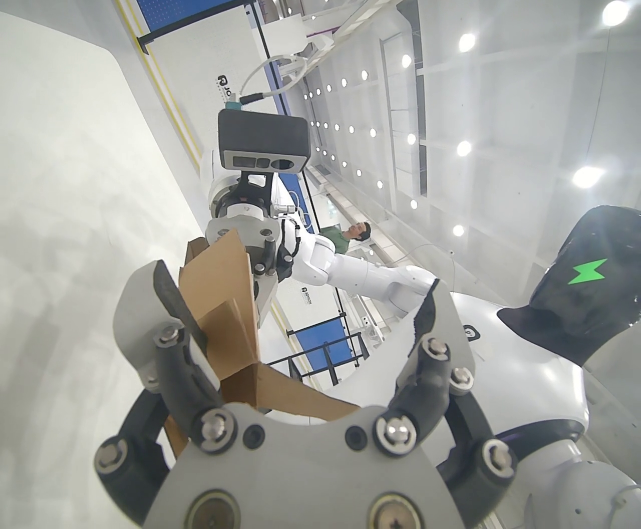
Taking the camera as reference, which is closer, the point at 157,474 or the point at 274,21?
the point at 157,474

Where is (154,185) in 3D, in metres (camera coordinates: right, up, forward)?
(-0.322, 0.176, 0.497)

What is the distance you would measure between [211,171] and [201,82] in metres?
2.89

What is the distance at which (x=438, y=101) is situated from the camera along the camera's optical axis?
11.693 feet

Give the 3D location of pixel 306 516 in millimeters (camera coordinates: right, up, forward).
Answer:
(0, -48, 43)

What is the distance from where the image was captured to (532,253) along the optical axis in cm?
317.6

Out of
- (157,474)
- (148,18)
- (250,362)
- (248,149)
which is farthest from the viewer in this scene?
(148,18)

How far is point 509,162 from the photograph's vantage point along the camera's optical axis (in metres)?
3.00

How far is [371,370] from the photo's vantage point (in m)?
0.47

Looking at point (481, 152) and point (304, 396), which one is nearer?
point (304, 396)

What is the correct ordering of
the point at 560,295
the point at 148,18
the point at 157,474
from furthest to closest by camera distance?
the point at 148,18 → the point at 560,295 → the point at 157,474

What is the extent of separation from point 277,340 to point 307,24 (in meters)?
5.35

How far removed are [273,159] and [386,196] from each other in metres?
6.34

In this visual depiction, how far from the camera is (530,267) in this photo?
3.27 m

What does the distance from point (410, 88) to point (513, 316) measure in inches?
195.64

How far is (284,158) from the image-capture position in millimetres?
178

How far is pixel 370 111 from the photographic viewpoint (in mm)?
5116

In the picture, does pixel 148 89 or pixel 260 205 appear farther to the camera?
pixel 148 89

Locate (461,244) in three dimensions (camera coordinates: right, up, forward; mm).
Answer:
(2819, 442, 4263)

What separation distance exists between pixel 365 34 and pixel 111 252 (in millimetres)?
6098

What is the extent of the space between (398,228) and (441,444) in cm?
580.5

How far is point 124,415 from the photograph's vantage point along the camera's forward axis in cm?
26.4

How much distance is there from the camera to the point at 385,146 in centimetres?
508.1
